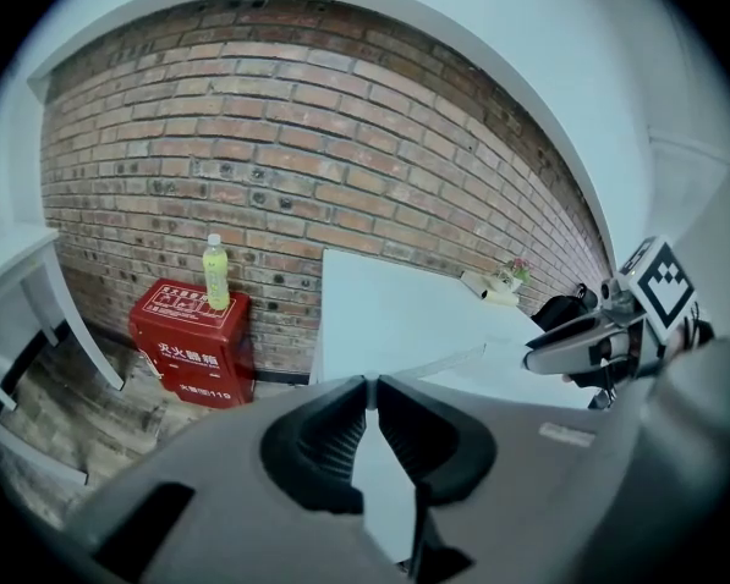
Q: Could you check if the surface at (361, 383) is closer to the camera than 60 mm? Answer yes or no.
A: No
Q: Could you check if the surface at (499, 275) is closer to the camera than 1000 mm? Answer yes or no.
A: Yes
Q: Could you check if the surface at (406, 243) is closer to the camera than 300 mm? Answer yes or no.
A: No
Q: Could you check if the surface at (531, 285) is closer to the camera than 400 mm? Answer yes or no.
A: No
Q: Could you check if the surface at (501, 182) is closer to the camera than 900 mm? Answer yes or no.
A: Yes
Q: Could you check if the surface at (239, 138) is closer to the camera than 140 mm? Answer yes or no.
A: No
